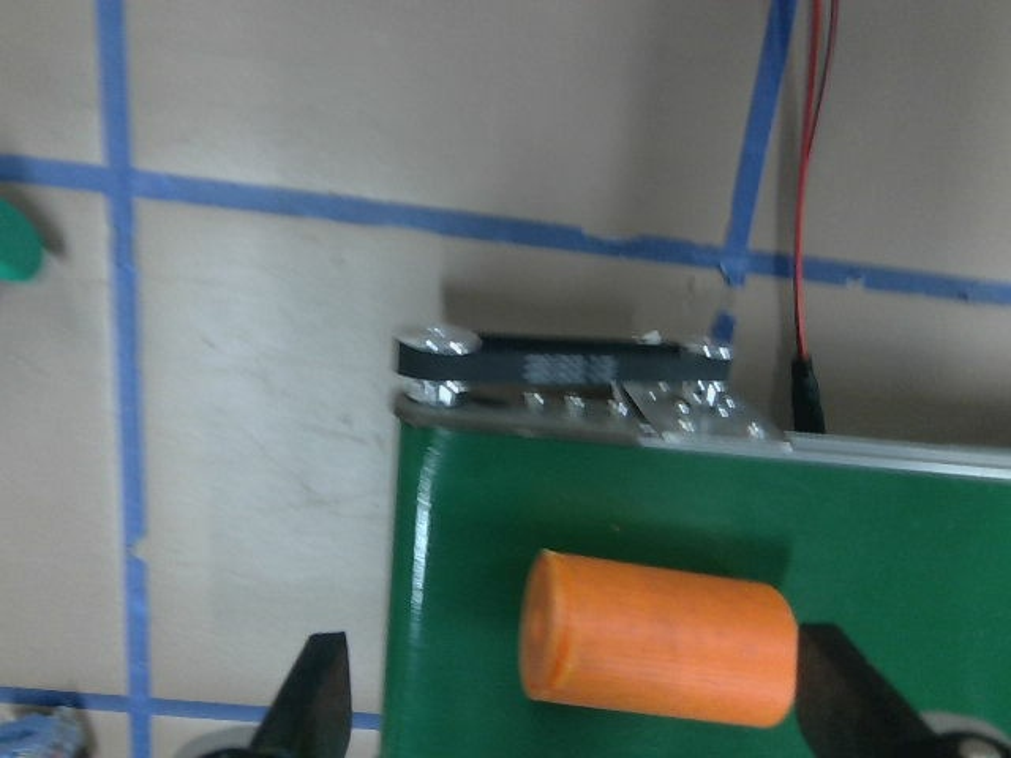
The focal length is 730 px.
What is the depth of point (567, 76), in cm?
29.8
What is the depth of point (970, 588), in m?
0.285
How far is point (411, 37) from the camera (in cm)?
29.1
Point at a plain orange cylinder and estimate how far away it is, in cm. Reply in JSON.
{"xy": [634, 638], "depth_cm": 24.4}
